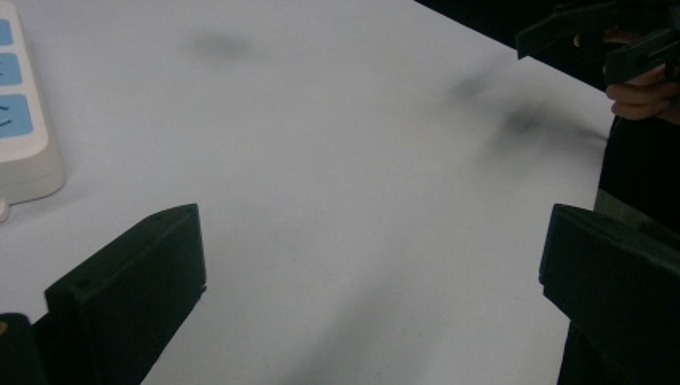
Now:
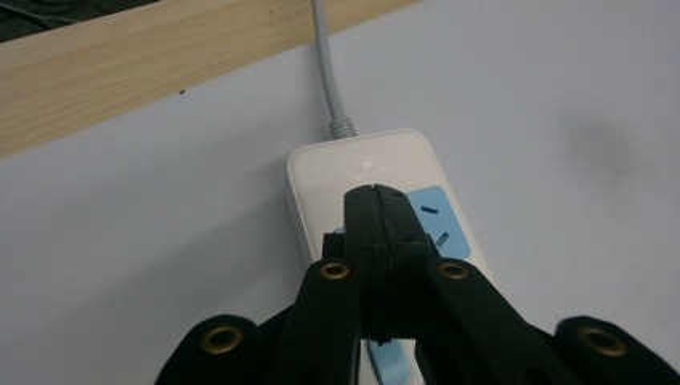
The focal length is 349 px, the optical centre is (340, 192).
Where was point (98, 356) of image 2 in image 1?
out of view
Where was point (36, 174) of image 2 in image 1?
out of view
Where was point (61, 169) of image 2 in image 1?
out of view
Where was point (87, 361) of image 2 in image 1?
out of view
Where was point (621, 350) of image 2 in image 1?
on the gripper
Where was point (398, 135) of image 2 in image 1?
out of view
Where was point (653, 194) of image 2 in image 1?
[257, 67]
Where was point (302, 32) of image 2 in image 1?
out of view
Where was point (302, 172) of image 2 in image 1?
out of view
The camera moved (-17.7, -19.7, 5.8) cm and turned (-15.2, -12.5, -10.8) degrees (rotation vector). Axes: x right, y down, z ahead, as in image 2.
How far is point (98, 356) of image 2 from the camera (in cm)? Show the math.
Match in image 1: out of view, so can't triangulate
Depth ≈ 13.5 cm
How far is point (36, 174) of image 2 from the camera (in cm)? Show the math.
Match in image 1: out of view, so can't triangulate
Depth ≈ 15.8 cm
